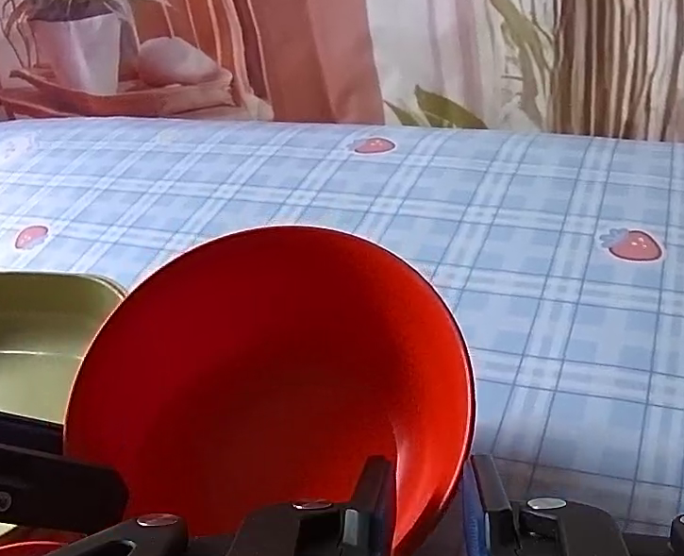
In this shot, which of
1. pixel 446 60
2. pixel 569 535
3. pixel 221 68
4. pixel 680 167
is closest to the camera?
pixel 569 535

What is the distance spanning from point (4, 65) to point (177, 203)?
0.51 m

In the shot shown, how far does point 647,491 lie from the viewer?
0.720 ft

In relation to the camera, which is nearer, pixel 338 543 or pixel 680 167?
pixel 338 543

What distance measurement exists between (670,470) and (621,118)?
33.2 centimetres

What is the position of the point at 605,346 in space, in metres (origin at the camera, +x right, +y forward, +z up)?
(0.108, 0.276, -0.028)

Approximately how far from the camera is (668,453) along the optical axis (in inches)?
9.00

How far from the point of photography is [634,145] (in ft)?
1.35

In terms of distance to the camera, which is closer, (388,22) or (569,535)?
(569,535)

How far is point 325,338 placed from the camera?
8.27 inches

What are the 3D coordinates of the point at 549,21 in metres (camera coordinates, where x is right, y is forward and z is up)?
(0.143, 0.462, 0.183)

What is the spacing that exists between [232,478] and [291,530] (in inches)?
4.88

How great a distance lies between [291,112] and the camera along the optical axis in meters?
0.63

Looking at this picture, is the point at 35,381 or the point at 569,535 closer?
the point at 569,535

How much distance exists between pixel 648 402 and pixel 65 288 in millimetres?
255

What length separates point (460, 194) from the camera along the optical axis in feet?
1.27

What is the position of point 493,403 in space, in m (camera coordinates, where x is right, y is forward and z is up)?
(0.059, 0.268, -0.049)

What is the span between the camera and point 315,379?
213 millimetres

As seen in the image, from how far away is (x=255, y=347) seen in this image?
216 mm

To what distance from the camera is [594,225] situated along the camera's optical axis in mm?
344

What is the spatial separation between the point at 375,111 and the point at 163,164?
197 millimetres

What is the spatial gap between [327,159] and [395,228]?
0.10 metres

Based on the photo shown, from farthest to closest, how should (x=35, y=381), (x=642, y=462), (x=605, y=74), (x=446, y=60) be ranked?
(x=446, y=60)
(x=605, y=74)
(x=35, y=381)
(x=642, y=462)
